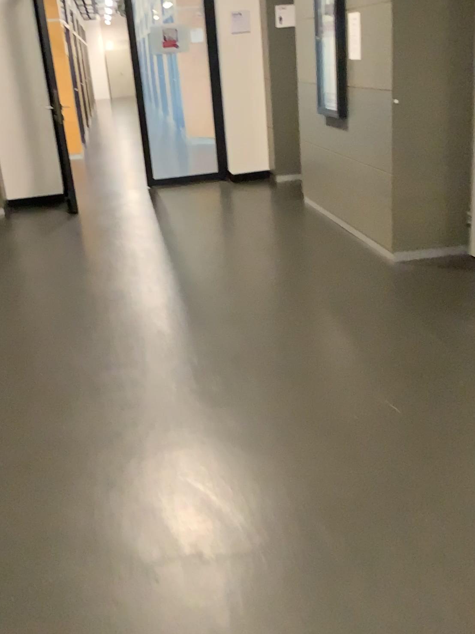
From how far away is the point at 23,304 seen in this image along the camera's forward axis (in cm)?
437

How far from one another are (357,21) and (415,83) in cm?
73

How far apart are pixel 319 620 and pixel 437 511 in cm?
58

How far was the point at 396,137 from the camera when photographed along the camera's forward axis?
4.21m

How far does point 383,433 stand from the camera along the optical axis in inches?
104

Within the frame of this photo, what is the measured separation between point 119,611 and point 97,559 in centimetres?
23

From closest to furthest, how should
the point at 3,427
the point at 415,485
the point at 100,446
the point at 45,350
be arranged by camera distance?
the point at 415,485 → the point at 100,446 → the point at 3,427 → the point at 45,350

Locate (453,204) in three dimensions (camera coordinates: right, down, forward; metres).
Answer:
(1.40, -0.72, 4.43)

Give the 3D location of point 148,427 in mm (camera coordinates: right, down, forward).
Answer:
(-366, 451, 2819)

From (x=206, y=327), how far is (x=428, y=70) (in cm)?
204

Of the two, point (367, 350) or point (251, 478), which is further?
point (367, 350)

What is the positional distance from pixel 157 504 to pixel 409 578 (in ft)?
2.75

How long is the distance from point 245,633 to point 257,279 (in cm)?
283

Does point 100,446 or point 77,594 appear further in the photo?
point 100,446

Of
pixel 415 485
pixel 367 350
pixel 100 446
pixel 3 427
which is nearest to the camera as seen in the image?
pixel 415 485

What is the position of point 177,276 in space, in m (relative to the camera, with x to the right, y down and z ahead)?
(-0.41, -0.28, 4.62)

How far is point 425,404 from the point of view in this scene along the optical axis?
2825mm

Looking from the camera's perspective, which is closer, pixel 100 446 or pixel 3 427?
pixel 100 446

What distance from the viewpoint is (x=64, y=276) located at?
484cm

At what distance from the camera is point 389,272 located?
4415 mm

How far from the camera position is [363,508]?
88.0 inches

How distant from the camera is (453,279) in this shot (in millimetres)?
4259

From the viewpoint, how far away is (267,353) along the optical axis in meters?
3.40
